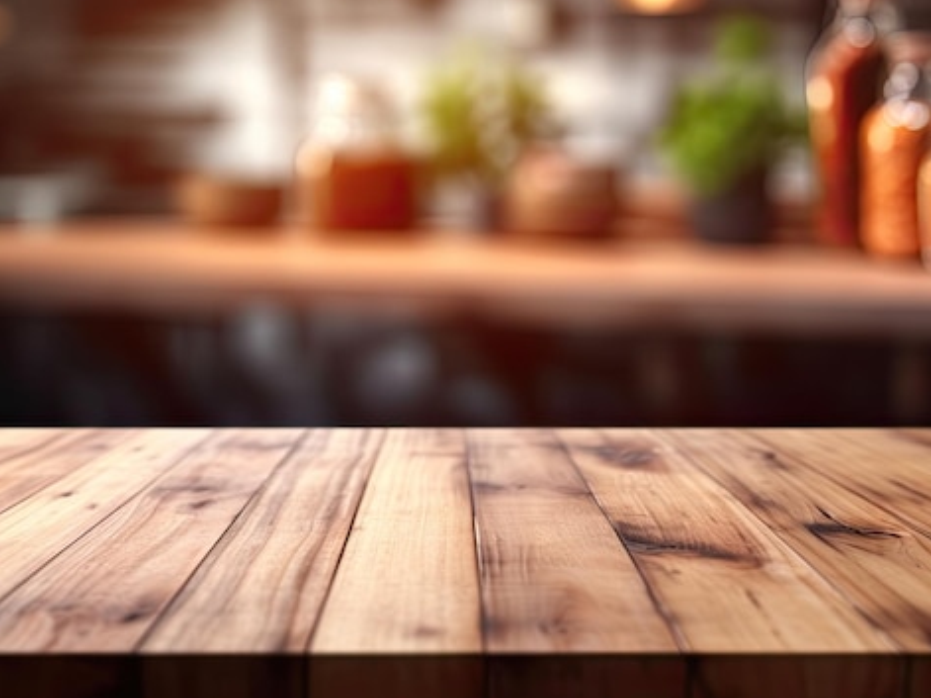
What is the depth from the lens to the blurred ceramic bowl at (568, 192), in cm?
215.8
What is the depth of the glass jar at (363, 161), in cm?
227.7
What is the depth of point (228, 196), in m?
2.408
